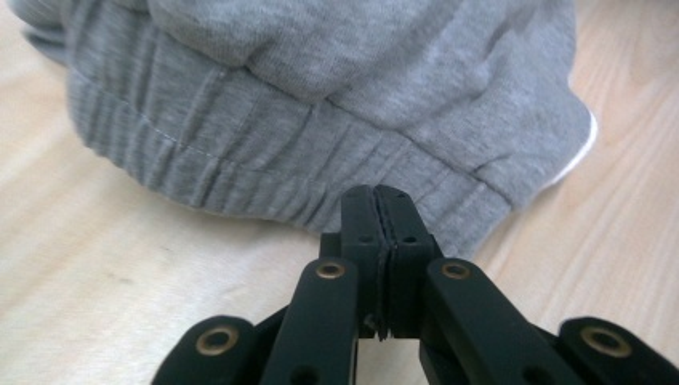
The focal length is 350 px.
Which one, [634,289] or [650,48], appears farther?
[650,48]

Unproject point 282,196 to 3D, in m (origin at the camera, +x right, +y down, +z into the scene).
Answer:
(-0.015, 0.001, 0.093)

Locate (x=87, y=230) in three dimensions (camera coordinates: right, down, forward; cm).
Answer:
(-8.2, 1.2, 11.2)

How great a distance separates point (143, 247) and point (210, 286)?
0.083ft

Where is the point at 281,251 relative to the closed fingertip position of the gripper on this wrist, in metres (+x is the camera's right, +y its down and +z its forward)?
(-0.029, 0.012, 0.004)

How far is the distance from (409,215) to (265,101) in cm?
4.9

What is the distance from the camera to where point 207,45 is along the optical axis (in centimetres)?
6.9

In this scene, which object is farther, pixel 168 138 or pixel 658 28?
pixel 658 28

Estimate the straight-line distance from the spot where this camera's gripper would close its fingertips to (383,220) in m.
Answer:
0.028

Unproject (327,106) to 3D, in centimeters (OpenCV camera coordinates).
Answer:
(-0.3, -2.2, 8.8)

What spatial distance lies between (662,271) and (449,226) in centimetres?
10.2

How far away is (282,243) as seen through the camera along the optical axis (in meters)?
0.118

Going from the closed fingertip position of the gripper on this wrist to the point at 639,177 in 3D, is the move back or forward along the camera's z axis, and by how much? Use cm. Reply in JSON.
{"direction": "forward", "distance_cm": 3.6}

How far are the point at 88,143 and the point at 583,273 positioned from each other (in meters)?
0.166

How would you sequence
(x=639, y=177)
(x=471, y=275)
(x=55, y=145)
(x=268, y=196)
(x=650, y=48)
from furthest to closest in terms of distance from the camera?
(x=650, y=48), (x=639, y=177), (x=55, y=145), (x=268, y=196), (x=471, y=275)

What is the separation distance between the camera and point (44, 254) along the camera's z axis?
107mm

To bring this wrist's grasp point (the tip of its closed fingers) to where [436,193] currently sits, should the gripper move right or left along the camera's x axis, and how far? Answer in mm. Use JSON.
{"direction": "right", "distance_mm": 18}

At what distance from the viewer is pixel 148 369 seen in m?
0.100

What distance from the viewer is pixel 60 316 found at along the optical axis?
0.335 feet

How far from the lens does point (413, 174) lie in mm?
98

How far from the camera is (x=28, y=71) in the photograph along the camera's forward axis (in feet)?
0.423

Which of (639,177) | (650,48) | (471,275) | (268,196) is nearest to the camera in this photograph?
(471,275)

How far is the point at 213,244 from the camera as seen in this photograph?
116mm

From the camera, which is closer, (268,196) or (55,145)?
(268,196)

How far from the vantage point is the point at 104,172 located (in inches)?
4.68

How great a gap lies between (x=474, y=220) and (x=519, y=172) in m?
0.019

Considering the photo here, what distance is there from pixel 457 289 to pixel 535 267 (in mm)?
82
